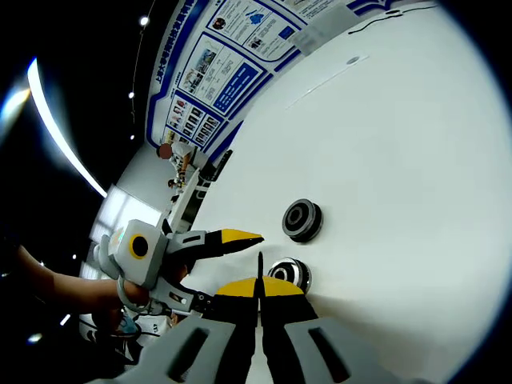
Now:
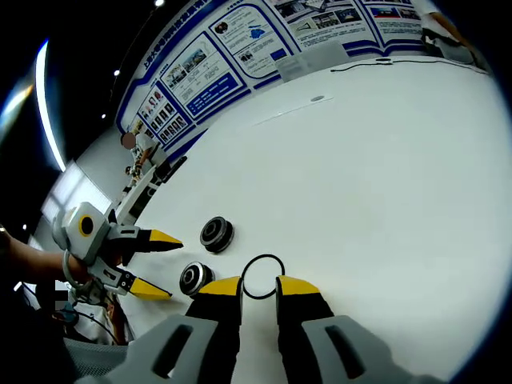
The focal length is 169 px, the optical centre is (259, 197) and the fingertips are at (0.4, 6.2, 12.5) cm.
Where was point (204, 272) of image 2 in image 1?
[299, 269]
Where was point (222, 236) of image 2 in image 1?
[313, 222]
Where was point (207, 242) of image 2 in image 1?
[294, 231]
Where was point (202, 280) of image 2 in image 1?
[298, 279]
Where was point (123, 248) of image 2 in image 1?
[189, 259]
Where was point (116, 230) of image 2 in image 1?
[176, 240]
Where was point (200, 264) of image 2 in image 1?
[292, 260]
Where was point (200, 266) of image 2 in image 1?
[293, 262]
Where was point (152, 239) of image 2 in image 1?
[225, 241]
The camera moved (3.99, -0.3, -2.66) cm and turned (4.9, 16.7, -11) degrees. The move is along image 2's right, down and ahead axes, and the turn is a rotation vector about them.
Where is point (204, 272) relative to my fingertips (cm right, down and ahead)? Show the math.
Match in image 1: (299, 269)
Lens distortion: too large to triangulate
Depth by eye ≈ 15.6 cm
Right of the camera ≈ -5.6 cm
Down from the camera ≈ 7.7 cm
Offset = (right, down, depth) - fingertips = (-5.6, 7.7, 15.6) - (0.4, 6.2, 12.5) = (-6.0, 1.5, 3.1) cm
Would the fingertips close on that exact spot? no
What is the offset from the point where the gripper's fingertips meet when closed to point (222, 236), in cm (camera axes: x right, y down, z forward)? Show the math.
Match in image 1: (313, 222)
Lens distortion: too large to triangulate
Depth by eye ≈ 18.1 cm
Right of the camera = (x - centre x) * depth / focal length = (222 - 259) * 18.1 / 169 = -4.0 cm
Down from the camera = (y - centre y) * depth / focal length = (236 - 197) * 18.1 / 169 = 4.2 cm
Offset = (right, down, depth) - fingertips = (-4.0, 4.2, 18.1) - (0.4, 6.2, 12.5) = (-4.4, -2.0, 5.6) cm
Would the fingertips close on that exact spot? no
